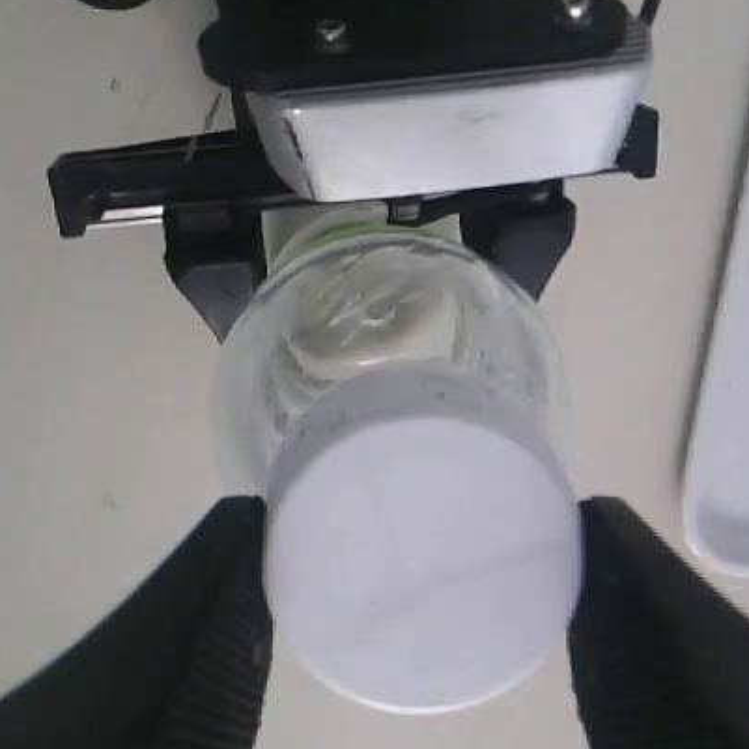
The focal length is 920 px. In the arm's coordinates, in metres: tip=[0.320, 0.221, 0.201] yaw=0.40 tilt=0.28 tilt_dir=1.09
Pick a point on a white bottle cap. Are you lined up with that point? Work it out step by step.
White bottle cap: pixel (424, 561)
Where the gripper would land: (271, 291)
Gap right in the picture ≈ -0.006 m (as if seen from straight overhead; perspective puts the point's pixel right of the landing spot)
Gap up in the picture ≈ 0.010 m (as if seen from straight overhead; perspective puts the point's pixel below the landing spot)
Picture right, in the arm's axes = (cos(yaw), sin(yaw)) = (cos(0.40), sin(0.40)) = (0.921, 0.389)
Picture up, in the arm's axes = (-sin(yaw), cos(yaw)) = (-0.389, 0.921)
Move = gap right * picture right + gap up * picture up = -0.006 * (0.921, 0.389) + 0.010 * (-0.389, 0.921) = (-0.009, 0.007) m
Target = tip + move = (0.320, 0.221) + (-0.009, 0.007) = (0.311, 0.228) m
Distance to move = sqrt((-0.009)^2 + 0.007^2) = 0.011 m
Lined up (within 0.02 m)? 0.011 < 0.02, so yes
